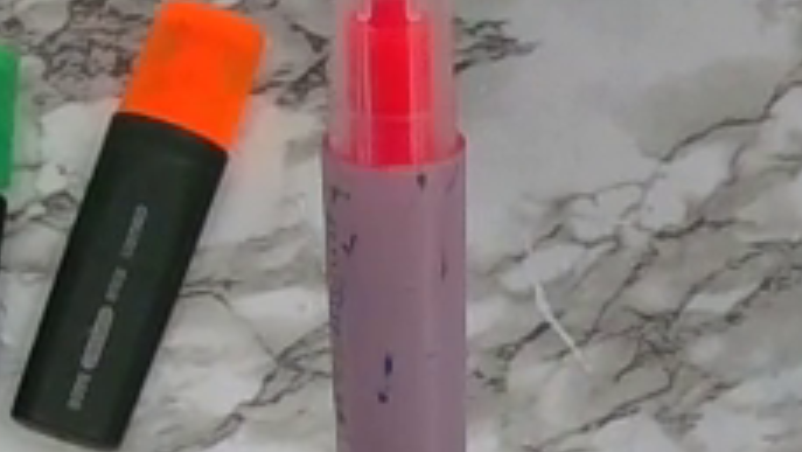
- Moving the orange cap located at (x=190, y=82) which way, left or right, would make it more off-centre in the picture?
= left
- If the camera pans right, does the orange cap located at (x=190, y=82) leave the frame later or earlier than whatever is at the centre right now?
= earlier
